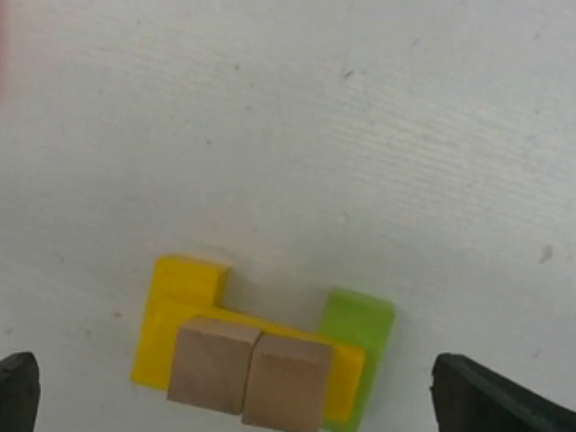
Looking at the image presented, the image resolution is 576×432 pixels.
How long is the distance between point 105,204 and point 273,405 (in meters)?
0.11

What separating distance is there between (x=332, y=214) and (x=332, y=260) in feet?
0.06

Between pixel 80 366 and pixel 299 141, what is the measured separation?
125mm

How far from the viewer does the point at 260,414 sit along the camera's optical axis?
0.20 meters

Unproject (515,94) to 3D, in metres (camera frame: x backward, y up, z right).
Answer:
(-0.249, 0.043, 0.081)

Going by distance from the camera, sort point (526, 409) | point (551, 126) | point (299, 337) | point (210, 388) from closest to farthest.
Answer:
point (526, 409) < point (210, 388) < point (299, 337) < point (551, 126)

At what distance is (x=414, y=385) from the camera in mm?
256

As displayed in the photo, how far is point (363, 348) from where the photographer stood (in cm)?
23.3

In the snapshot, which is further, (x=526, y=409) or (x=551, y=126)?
(x=551, y=126)

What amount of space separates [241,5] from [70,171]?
9.1 cm

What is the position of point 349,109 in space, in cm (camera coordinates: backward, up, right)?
(-25.3, 3.9, 2.2)

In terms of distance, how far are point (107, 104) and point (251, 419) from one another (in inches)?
5.25

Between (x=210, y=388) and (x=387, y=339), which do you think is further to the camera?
(x=387, y=339)

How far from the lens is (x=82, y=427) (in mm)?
261

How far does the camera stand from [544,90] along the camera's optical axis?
9.75 inches

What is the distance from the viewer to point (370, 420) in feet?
0.84

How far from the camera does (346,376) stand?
0.22 metres

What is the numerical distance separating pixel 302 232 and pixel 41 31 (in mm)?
128

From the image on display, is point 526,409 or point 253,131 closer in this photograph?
point 526,409

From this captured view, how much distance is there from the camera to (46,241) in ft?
0.86

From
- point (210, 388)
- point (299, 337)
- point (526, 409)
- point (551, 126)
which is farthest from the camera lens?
point (551, 126)

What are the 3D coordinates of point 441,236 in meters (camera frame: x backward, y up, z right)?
(-0.255, -0.008, 0.057)

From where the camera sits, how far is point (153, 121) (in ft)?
0.84
